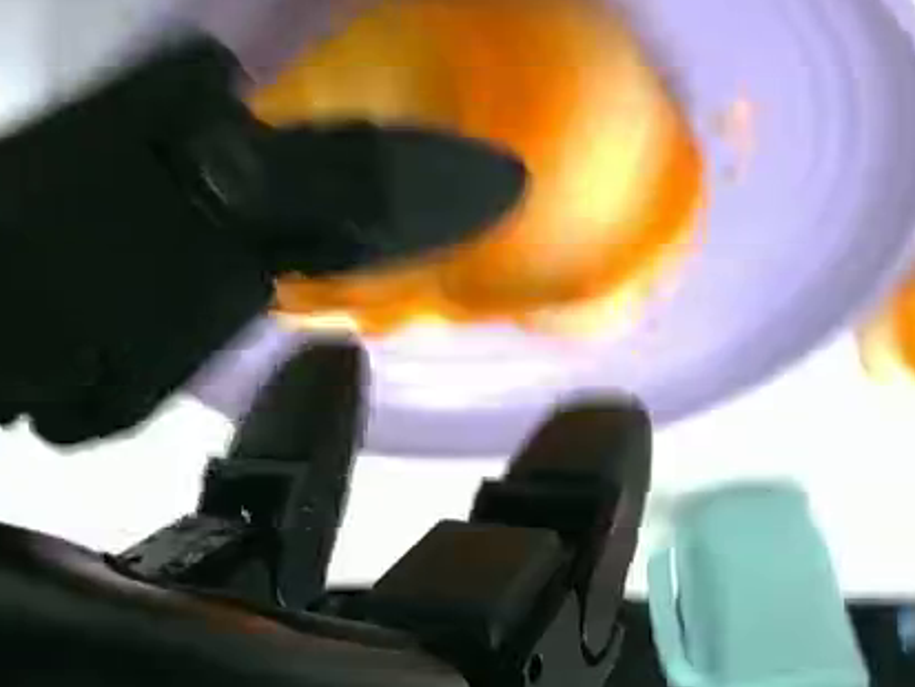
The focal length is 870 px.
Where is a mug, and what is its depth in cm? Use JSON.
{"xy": [752, 632], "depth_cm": 36.2}
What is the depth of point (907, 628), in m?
0.952
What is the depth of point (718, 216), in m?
0.217
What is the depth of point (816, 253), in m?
0.229
